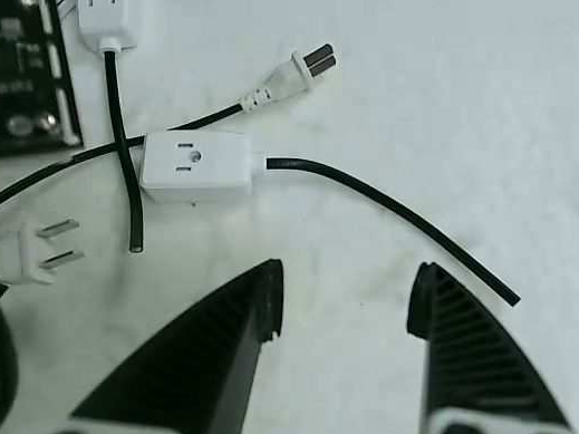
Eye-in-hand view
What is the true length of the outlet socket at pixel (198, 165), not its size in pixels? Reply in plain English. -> 4.8 cm, roughly.
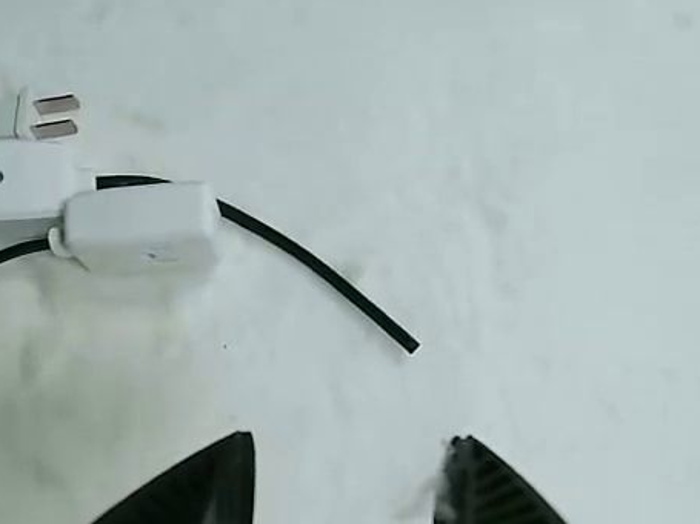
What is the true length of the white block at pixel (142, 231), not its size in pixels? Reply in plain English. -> 5.8 cm, roughly.
